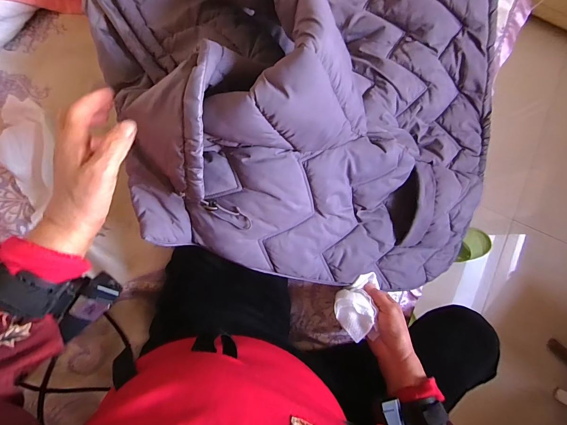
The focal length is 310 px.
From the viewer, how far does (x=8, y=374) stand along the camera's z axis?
0.257 m

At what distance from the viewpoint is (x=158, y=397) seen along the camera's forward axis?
0.253m

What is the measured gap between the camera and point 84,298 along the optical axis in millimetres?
297

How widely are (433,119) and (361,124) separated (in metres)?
0.226

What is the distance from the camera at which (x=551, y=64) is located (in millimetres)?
1171

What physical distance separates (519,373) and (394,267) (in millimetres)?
1120

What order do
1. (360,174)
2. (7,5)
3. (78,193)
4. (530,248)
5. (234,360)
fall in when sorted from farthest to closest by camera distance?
(530,248) > (7,5) > (360,174) > (234,360) > (78,193)

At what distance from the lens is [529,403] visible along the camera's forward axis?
1.171 m

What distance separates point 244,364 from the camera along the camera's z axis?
336mm

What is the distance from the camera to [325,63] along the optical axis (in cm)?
29.0

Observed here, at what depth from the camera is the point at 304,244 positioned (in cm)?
42.6

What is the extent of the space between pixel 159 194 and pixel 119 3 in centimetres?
25.7

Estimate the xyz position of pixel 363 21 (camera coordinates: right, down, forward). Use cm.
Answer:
(13.1, -31.3, 51.3)

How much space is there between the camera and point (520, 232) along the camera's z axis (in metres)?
1.140

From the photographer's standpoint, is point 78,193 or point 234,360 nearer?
point 78,193

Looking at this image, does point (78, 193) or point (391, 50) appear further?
point (391, 50)

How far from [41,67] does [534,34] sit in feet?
5.312

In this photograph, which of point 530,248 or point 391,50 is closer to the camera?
point 391,50

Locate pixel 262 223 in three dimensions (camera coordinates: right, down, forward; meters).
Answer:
(-0.026, 0.013, 0.380)

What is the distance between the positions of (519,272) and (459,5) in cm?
107.4

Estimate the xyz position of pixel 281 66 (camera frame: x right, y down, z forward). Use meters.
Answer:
(-0.002, -0.131, 0.280)

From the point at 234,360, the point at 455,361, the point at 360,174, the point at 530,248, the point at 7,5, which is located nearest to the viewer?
the point at 234,360

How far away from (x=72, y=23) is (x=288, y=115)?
1.548 ft
